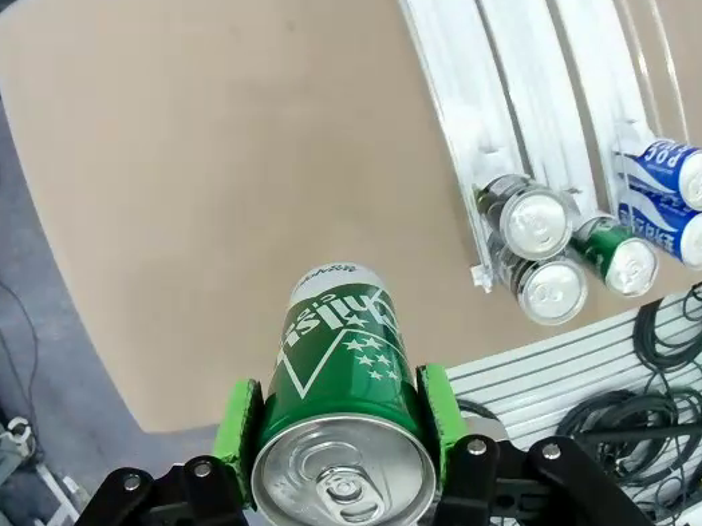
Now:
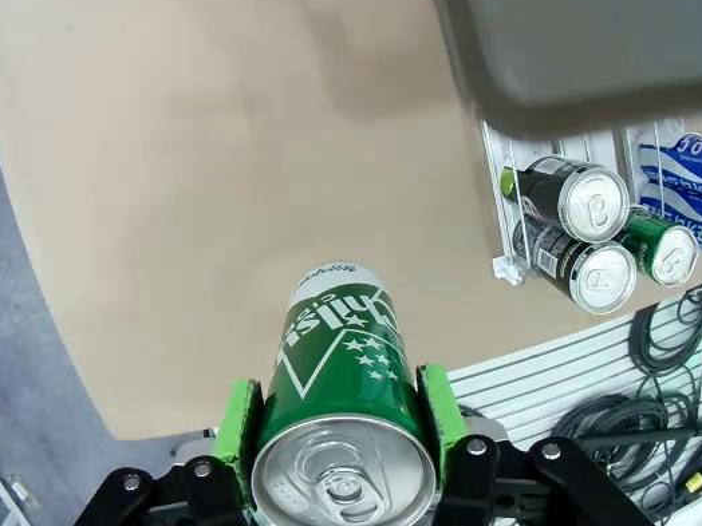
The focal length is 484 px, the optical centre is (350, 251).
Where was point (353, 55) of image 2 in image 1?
[328, 88]
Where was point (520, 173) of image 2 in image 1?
[480, 192]
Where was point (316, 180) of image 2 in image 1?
[303, 202]
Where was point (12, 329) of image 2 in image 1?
[61, 333]
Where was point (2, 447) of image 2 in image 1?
[53, 444]
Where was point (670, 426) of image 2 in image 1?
[681, 422]
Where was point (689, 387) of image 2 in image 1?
[700, 383]
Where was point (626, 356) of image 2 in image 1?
[631, 353]
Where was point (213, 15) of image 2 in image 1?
[202, 60]
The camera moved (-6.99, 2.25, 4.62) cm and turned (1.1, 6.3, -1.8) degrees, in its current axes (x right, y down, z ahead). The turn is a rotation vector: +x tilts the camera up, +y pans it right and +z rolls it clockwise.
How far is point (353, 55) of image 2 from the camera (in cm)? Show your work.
Match in image 1: (328, 88)
Lens distortion: too large to triangulate
Estimated depth ≈ 41.2 cm
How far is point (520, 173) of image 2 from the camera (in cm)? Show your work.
Match in image 1: (480, 192)
Lens distortion: too large to triangulate
Estimated depth ≈ 38.5 cm
